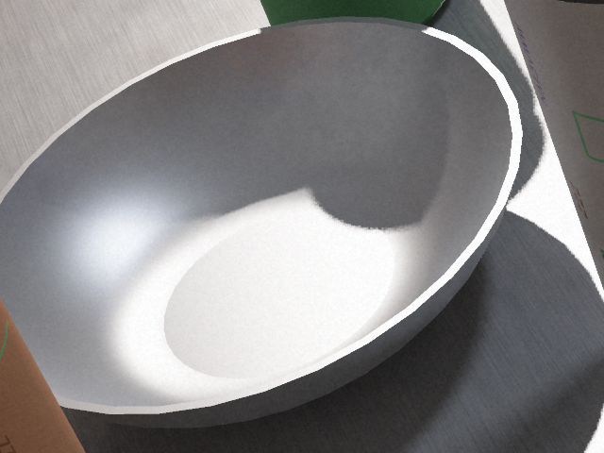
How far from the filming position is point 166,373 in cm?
74.3

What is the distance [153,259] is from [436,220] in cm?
9.9

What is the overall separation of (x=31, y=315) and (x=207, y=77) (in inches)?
4.23

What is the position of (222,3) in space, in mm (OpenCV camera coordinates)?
(-30, -85, 907)

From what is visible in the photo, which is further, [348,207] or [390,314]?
[348,207]

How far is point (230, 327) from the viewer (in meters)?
0.751

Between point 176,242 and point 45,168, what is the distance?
50 millimetres

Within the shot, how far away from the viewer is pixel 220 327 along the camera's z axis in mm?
752

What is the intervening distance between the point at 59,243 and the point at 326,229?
8.8 cm

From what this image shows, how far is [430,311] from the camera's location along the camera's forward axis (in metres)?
0.677

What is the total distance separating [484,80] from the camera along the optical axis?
2.437 feet

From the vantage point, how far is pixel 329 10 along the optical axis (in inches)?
32.73

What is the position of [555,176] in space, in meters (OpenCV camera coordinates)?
(0.081, -0.016, 0.761)

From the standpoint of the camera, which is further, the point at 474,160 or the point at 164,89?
the point at 164,89

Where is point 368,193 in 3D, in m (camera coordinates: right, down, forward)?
(0.022, -0.011, 0.778)

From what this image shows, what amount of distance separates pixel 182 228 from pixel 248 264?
34 millimetres

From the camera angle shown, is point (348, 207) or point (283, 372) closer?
point (283, 372)

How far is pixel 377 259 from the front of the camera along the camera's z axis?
752mm

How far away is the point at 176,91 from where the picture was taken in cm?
80.6

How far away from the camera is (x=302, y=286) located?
75.4cm

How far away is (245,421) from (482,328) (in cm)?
7.7
